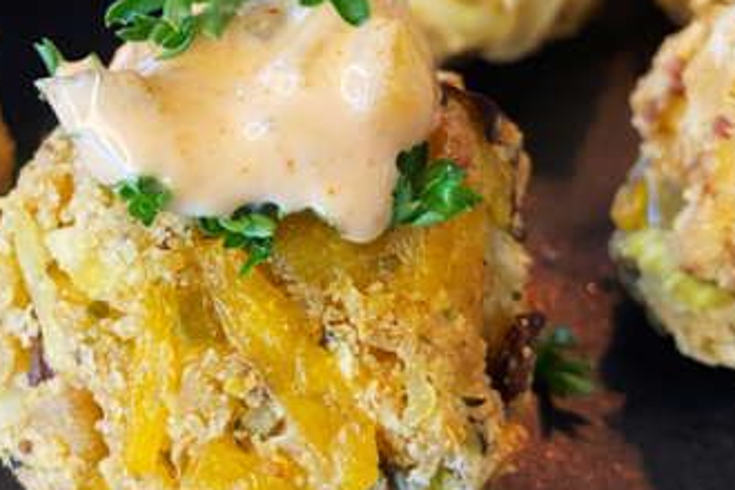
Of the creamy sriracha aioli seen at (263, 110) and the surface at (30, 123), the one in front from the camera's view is the creamy sriracha aioli seen at (263, 110).
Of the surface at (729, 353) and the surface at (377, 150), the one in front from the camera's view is the surface at (377, 150).
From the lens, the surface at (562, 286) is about 7.1 inches away.
